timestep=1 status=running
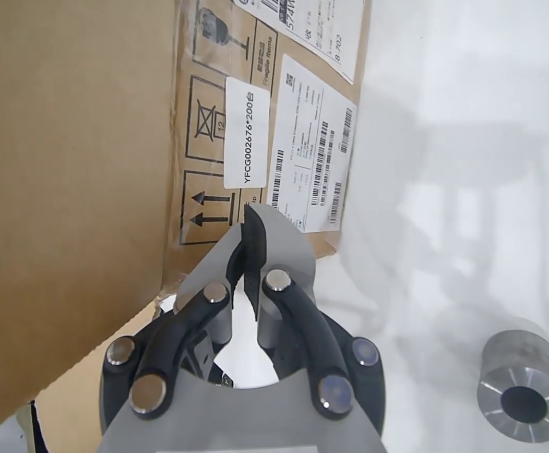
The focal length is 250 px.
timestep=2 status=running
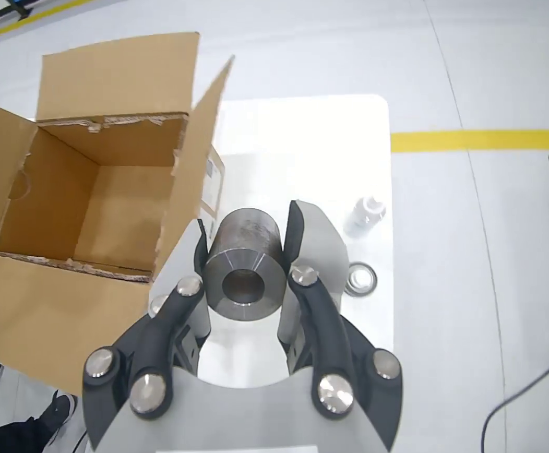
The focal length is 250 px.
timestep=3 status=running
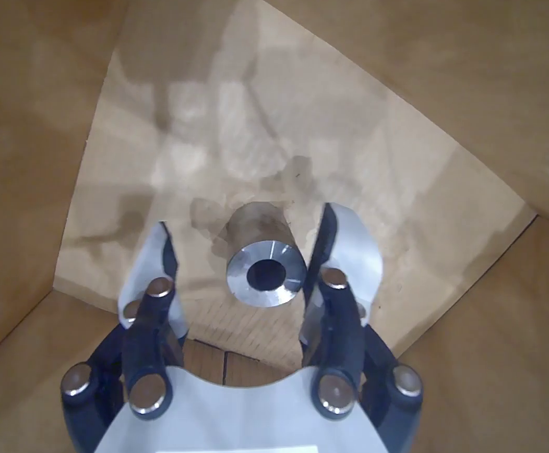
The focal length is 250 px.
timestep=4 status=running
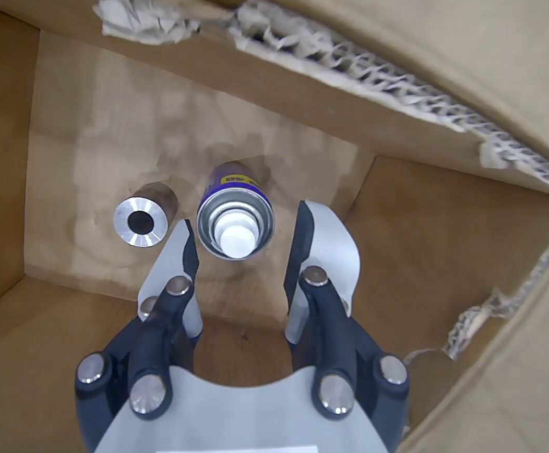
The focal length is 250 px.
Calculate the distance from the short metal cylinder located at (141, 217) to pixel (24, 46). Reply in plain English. About 6 inches, straight-line.
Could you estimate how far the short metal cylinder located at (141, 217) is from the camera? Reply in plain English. 7 inches or so.
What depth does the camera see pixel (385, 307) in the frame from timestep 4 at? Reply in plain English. It's roughly 7 inches from the lens.
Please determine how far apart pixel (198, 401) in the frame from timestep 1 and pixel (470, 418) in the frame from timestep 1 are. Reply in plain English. Roughly 9 inches in a straight line.
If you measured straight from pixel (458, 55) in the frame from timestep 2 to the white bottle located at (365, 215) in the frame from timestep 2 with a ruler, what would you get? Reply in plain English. Roughly 51 inches in a straight line.
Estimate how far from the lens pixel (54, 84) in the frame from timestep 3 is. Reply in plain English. Roughly 3 inches from the viewpoint.
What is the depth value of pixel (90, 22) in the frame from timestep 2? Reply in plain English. 57 inches, roughly.
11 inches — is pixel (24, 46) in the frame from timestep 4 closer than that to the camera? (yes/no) yes
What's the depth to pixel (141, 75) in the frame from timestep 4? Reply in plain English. About 7 inches.
